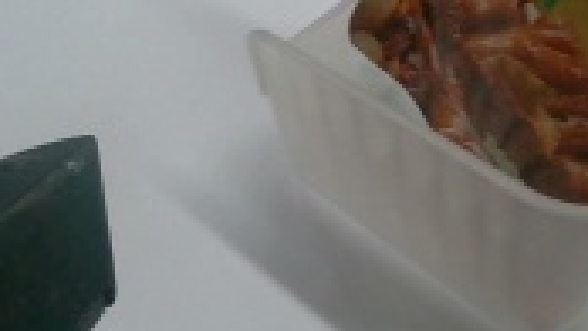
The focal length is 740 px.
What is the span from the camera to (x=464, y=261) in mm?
227

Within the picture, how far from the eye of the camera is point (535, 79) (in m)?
0.209

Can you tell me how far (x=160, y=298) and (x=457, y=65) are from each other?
13.4 cm

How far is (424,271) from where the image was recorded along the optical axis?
0.858ft

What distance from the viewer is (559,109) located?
204mm

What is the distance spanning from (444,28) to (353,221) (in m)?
0.080

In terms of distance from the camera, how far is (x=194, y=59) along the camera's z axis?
1.159 feet

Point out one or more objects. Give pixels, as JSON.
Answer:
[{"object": "clear plastic tub", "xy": [451, 204]}]

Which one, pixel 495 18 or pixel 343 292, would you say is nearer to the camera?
pixel 495 18

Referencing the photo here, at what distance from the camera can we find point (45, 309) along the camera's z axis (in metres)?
0.079

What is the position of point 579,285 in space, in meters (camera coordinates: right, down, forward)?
(0.081, 0.034, 0.201)

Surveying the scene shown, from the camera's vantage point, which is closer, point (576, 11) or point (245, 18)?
point (576, 11)

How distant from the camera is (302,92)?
0.227 meters

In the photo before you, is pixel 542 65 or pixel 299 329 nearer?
pixel 542 65

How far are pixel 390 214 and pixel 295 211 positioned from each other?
2.16 inches

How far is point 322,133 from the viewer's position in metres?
0.240

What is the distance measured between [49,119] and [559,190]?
0.736 feet

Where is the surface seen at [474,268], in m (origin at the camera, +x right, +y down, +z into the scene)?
(0.056, 0.032, 0.224)
